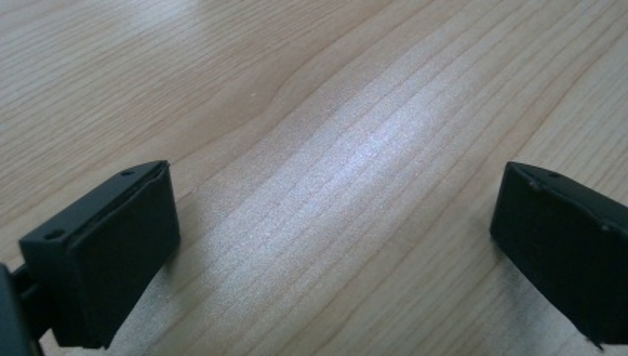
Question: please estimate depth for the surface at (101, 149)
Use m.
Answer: About 0.106 m.

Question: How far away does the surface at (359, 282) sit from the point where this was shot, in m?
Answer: About 0.091 m.

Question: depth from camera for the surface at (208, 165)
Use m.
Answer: About 0.104 m.

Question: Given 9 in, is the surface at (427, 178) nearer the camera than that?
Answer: Yep.

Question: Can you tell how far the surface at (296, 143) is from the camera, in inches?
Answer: About 4.2 in.

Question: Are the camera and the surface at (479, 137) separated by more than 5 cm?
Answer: Yep.

